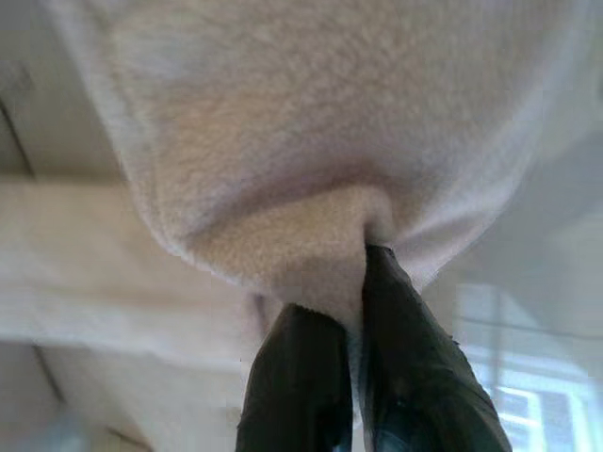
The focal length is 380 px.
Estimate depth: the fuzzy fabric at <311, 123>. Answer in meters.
Somewhere near 0.063 m.
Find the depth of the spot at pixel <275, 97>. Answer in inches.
Approximately 2.4 in.
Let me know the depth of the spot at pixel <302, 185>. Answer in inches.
The spot at pixel <302, 185> sits about 2.6 in away.
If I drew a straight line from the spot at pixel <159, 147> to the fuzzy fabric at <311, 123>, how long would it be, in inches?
1.0 in or so.
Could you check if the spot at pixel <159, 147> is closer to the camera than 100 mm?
Yes.
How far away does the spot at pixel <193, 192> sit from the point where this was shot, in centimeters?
6.2 cm from the camera.
